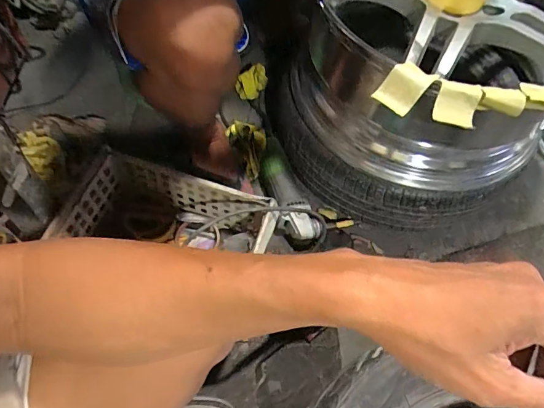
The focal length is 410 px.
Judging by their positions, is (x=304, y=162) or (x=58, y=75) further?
(x=58, y=75)

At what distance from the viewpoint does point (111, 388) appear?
0.288 meters

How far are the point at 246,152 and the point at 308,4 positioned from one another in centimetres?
31.7

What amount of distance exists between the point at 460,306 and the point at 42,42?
4.468 feet

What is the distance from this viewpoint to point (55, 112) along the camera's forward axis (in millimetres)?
979

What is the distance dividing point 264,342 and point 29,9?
40.59 inches

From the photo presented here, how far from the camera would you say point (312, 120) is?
801 millimetres

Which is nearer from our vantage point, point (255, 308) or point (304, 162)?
point (255, 308)

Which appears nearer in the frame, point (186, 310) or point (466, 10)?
point (186, 310)

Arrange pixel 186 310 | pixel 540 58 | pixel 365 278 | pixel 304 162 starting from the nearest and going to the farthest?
pixel 365 278 → pixel 186 310 → pixel 540 58 → pixel 304 162

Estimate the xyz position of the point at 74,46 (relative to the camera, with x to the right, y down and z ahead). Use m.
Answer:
(-0.529, -0.421, 1.074)

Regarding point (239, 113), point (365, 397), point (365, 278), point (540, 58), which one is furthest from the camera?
point (239, 113)

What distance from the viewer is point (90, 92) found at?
102.0 cm

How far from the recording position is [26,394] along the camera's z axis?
29.0 centimetres

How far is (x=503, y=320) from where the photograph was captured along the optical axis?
20.3 centimetres

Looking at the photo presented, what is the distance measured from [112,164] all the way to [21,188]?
218 millimetres

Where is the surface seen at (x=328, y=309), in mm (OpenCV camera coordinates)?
(30, 55, 213)

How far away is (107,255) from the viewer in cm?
26.3

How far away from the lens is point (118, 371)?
275mm

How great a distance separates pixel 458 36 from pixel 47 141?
2.525 ft

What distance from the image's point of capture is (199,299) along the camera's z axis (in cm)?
23.4

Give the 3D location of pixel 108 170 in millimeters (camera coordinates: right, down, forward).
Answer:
(-303, -62, 745)

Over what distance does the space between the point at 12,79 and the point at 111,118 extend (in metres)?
0.320
